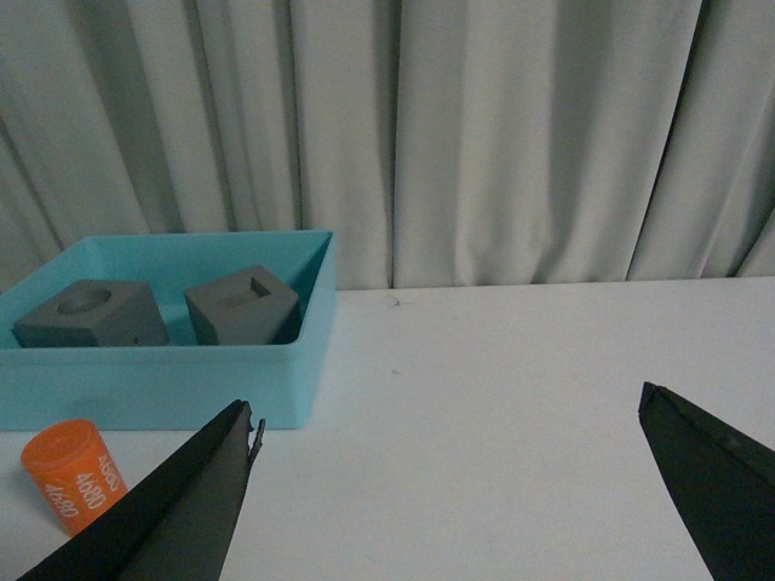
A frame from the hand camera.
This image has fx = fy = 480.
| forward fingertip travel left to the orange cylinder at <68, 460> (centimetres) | 14.9 |
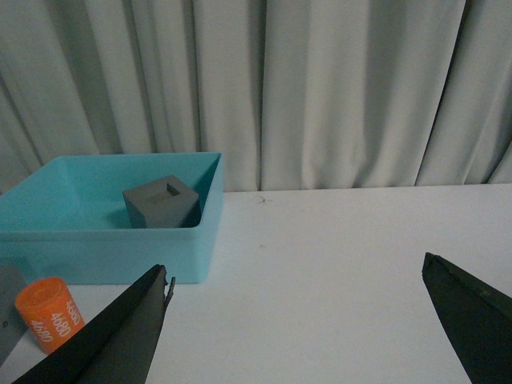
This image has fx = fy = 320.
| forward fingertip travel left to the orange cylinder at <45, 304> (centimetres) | 14.9 |
